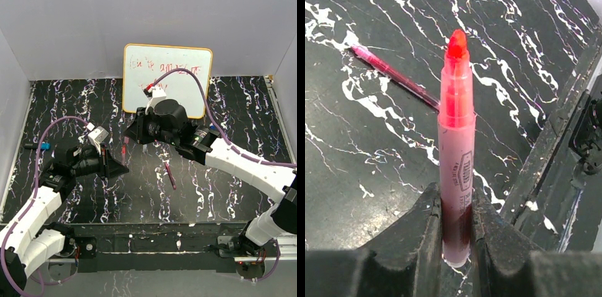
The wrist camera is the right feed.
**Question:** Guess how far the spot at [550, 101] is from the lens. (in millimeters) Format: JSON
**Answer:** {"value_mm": 492}

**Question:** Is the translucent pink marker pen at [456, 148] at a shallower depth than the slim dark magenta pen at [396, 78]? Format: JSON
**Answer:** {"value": true}

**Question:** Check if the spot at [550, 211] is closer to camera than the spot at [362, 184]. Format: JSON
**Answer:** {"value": false}

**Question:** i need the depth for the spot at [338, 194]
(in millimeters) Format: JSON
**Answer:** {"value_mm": 284}

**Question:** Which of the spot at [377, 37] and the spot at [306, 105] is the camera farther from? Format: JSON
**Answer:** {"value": "spot at [377, 37]"}

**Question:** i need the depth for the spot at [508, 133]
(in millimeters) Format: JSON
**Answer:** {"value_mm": 424}

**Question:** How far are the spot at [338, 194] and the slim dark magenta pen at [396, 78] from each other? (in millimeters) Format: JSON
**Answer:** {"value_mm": 132}

